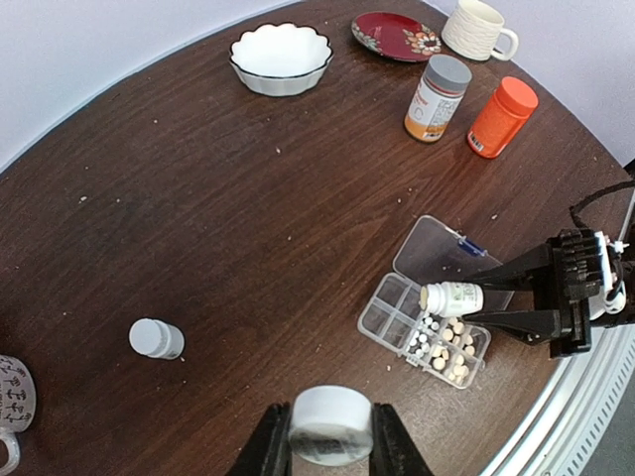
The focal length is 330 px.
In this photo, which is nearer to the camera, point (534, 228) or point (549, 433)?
point (549, 433)

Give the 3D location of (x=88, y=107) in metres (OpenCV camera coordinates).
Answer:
(-0.363, -0.214, 0.390)

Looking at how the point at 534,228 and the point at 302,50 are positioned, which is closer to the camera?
the point at 534,228

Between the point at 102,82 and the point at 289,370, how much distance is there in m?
0.505

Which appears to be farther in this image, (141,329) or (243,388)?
(243,388)

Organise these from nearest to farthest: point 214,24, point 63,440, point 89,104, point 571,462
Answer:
point 63,440 < point 571,462 < point 89,104 < point 214,24

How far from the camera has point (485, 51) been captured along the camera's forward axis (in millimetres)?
480

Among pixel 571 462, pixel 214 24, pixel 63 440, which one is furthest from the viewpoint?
pixel 214 24

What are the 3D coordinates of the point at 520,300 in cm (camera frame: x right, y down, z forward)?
(22.0, 6.1, 33.4)

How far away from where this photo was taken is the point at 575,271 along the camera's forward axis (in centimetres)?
15.1

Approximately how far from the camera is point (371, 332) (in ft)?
1.004

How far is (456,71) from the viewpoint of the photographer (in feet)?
1.027

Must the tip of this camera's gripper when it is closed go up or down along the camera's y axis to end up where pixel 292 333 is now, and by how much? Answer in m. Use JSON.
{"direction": "down", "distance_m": 0.027}

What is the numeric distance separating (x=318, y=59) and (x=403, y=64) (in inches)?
5.74

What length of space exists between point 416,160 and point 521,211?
155 millimetres

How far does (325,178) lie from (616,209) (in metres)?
0.489

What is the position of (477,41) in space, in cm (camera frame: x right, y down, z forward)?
(26.1, -35.7, 46.2)

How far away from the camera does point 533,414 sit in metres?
0.287

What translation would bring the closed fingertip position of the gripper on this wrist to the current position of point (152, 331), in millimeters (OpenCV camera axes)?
(-140, 14, 143)

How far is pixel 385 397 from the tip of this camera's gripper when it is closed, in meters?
0.220

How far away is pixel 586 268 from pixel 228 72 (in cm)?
48.2

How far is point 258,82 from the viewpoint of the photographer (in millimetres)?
383

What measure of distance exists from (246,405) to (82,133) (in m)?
0.423

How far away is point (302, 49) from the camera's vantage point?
1.398ft

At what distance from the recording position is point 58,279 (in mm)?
295

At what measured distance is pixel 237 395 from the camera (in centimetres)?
27.7

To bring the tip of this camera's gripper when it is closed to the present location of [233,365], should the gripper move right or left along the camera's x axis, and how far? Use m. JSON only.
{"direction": "left", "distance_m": 0.087}
